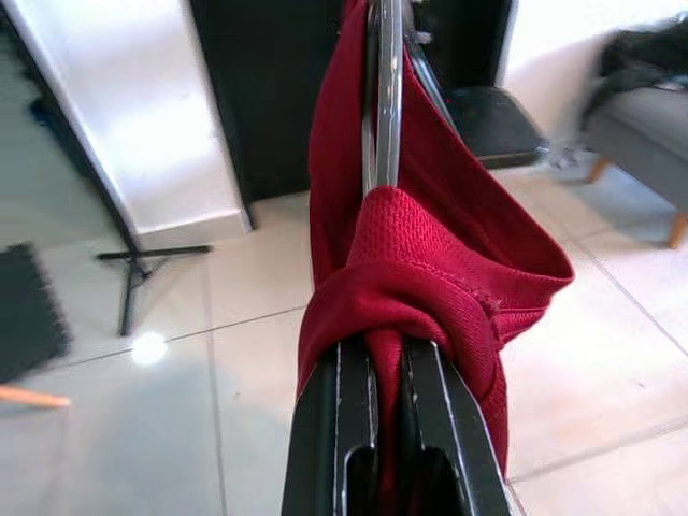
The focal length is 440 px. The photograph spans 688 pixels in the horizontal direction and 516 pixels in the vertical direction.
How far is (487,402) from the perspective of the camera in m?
0.08

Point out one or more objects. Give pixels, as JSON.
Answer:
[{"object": "hanger", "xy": [384, 97]}]

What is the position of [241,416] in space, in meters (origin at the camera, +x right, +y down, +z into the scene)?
(-0.214, 0.338, 0.907)

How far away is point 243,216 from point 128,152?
1.055ft

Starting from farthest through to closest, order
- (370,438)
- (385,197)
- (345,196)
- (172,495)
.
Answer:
(172,495) → (345,196) → (385,197) → (370,438)

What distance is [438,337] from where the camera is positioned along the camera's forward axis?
0.08m

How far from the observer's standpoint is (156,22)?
897mm

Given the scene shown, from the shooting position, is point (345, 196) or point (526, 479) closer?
point (345, 196)

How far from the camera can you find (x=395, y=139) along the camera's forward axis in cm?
10.2

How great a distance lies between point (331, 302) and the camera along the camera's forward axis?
0.268ft

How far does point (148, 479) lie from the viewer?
2.761ft

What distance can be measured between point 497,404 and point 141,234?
4.041ft

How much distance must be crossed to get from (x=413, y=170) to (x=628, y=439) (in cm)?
100.8

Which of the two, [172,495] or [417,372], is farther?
[172,495]

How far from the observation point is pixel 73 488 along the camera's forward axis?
2.733 feet

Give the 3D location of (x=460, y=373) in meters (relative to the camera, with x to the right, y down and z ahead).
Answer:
(0.021, 0.022, 0.080)

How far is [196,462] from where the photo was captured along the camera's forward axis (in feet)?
2.82
